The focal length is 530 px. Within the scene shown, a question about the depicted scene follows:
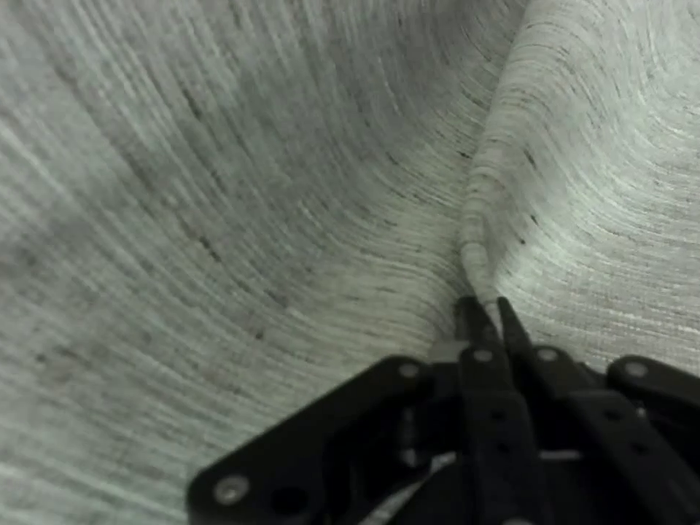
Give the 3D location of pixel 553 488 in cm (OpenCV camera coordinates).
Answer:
(3.3, 3.6, 8.5)

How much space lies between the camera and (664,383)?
0.362 feet

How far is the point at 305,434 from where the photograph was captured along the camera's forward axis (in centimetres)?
9.9

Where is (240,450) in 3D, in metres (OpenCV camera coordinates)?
(-0.019, 0.033, 0.096)

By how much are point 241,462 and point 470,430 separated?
40 millimetres

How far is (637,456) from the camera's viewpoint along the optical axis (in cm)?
8.3

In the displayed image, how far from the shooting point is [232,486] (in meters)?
0.088

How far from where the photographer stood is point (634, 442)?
8.7 centimetres

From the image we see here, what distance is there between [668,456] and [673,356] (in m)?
0.132

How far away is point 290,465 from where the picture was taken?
9.2cm

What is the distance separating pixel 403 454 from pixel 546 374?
0.123 ft

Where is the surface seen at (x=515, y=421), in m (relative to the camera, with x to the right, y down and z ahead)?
(0.029, 0.028, 0.094)

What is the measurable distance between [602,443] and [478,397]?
2.3 centimetres

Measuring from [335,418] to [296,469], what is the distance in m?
0.014

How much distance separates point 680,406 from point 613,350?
98 mm

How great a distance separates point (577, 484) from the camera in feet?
0.284

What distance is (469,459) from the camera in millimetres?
85

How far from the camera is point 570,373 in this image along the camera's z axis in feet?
0.383
